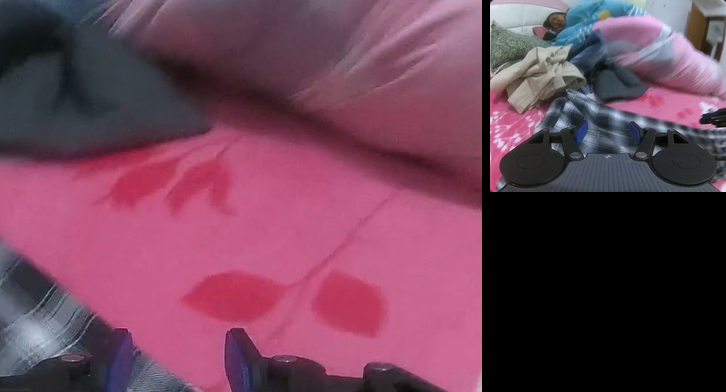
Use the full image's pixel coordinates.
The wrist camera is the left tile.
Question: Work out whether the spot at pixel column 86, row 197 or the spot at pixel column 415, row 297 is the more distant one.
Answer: the spot at pixel column 86, row 197

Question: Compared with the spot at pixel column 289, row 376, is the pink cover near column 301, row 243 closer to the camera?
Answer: nope

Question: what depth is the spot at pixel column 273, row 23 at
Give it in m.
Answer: roughly 0.319 m

